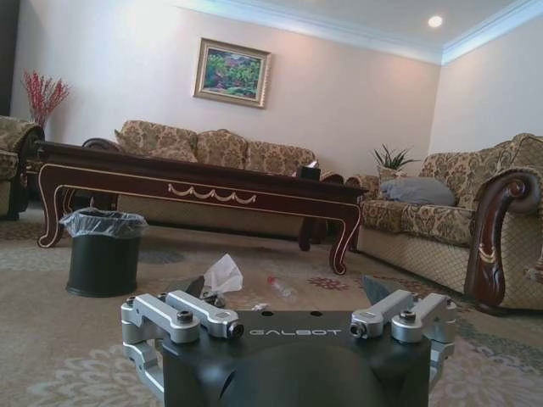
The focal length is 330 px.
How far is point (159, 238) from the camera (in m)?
2.257
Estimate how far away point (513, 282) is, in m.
1.429
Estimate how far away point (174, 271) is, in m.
1.501
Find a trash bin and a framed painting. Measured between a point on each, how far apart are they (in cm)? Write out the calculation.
Trash bin: pixel (106, 236), depth ≈ 106.4 cm
Framed painting: pixel (232, 75), depth ≈ 375.4 cm
Gap across the image ≈ 157.7 cm
Depth gap = 375.4 − 106.4 = 269.0 cm
Total distance = √(gap across the image² + depth gap²) = √(157.7² + 269.0²) = 311.8 cm
